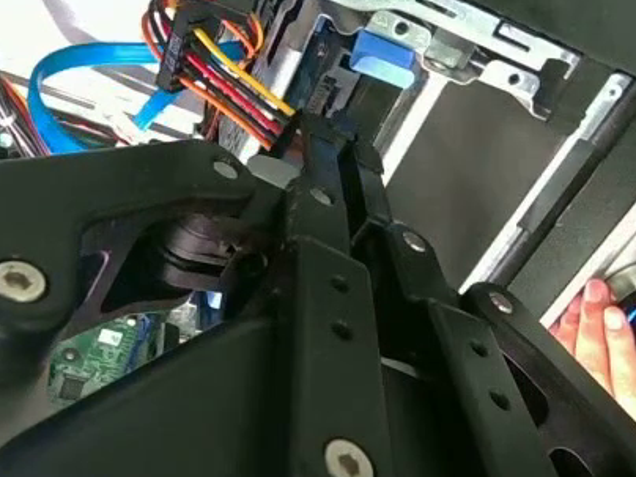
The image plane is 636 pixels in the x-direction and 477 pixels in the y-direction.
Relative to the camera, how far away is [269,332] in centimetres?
8.8

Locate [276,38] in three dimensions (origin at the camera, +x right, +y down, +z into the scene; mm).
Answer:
(-14, -68, 207)

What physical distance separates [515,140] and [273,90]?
93 millimetres

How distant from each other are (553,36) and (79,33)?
23.8cm

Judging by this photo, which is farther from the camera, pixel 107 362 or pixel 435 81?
pixel 107 362

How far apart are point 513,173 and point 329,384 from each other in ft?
0.521

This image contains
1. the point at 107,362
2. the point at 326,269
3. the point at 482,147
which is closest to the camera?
the point at 326,269

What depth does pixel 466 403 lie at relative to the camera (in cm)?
8.3

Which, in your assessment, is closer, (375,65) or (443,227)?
(375,65)

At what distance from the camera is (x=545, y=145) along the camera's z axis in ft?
0.641

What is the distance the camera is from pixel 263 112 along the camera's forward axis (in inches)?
6.57

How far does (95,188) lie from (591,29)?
0.124 metres

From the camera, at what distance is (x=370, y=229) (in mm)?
129

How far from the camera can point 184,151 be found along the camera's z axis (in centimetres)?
10.5

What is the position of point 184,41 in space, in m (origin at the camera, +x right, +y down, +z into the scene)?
(-0.035, -0.052, 0.161)

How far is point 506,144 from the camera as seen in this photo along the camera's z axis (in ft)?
0.742

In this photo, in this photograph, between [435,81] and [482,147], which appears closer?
[435,81]

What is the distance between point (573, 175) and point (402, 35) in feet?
0.211

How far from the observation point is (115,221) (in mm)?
86

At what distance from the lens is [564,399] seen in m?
0.106

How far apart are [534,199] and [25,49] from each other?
254 millimetres

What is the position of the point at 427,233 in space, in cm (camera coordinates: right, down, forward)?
(4.7, -0.2, 27.4)

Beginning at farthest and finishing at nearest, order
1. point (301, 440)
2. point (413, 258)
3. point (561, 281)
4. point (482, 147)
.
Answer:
point (482, 147)
point (561, 281)
point (413, 258)
point (301, 440)
